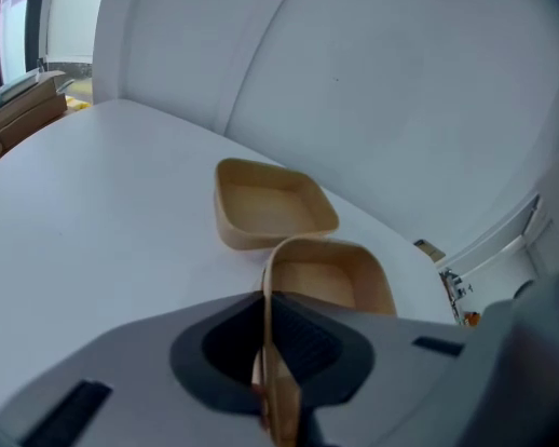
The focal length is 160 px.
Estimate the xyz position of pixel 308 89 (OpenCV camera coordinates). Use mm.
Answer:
(64, -277, 274)

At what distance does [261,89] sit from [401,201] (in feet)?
1.86

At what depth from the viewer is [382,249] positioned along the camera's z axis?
0.36m

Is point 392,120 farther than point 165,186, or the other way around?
point 392,120

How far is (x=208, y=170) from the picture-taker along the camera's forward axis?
237 mm

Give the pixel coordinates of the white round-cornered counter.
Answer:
(86, 249)

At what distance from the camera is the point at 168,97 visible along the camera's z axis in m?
0.26

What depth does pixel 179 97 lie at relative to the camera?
26.6cm

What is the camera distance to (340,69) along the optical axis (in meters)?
0.24

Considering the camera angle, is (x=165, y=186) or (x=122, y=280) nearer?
(x=122, y=280)

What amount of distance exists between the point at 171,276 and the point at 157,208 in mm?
85

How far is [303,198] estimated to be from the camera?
0.925 ft

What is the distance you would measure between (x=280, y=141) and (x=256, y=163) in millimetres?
189

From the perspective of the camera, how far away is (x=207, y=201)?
0.20m

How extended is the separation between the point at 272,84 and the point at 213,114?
0.488 feet

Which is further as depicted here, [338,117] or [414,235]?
[414,235]

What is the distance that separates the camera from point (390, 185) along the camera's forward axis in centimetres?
45.9

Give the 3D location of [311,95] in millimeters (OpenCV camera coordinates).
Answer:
(71, -269, 285)
